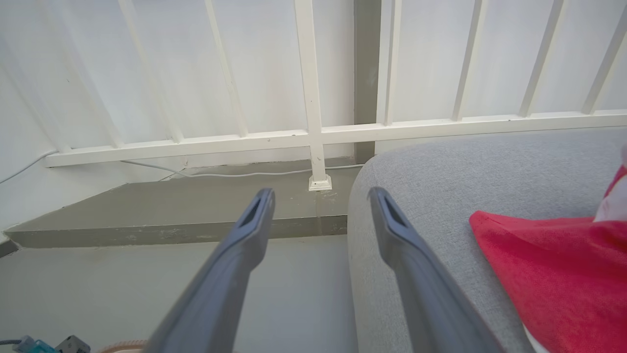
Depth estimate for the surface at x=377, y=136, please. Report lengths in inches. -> Roughly 26.2 inches.
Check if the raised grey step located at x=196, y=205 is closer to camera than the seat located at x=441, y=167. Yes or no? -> No.
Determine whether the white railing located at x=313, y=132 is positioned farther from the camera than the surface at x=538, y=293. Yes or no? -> Yes.
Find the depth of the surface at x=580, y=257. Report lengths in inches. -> Maybe 5.2 inches.
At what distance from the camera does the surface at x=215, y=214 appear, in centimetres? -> Maybe 70.1 centimetres.
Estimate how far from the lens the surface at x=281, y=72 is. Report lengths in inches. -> About 32.5 inches from the camera.
